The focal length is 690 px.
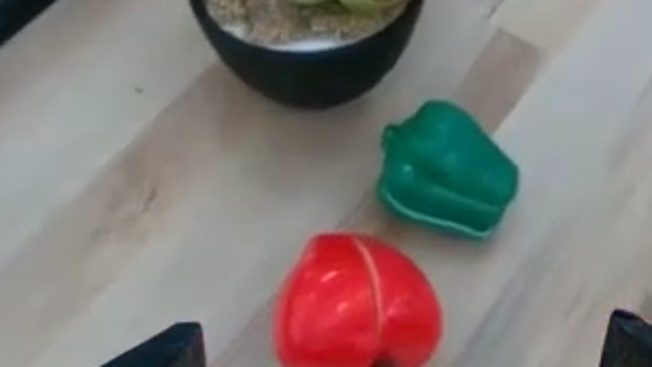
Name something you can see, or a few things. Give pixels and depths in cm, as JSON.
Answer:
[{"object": "dark green toy pepper", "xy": [450, 167], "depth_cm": 26.4}, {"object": "red toy fruit", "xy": [361, 308], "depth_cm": 22.6}]

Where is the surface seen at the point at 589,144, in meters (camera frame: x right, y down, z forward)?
(0.119, -0.018, 0.313)

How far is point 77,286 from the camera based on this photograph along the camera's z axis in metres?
0.286

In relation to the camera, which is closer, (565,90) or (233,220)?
(233,220)

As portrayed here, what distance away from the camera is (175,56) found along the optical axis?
34.5 cm

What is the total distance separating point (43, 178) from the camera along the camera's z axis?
313mm

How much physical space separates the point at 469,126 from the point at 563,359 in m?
0.098

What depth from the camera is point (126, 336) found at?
275 mm

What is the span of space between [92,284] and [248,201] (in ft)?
0.242

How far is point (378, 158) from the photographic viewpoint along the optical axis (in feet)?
1.025

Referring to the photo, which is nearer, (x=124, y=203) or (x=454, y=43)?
(x=124, y=203)

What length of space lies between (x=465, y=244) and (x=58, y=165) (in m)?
0.186

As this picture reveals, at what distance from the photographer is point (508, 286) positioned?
0.917 ft

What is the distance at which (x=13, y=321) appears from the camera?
0.279 meters

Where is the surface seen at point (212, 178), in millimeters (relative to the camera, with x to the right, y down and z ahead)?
(-51, -2, 310)

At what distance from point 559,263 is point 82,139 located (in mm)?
220

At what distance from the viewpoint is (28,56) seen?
34.9 centimetres

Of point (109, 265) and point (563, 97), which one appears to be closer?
point (109, 265)
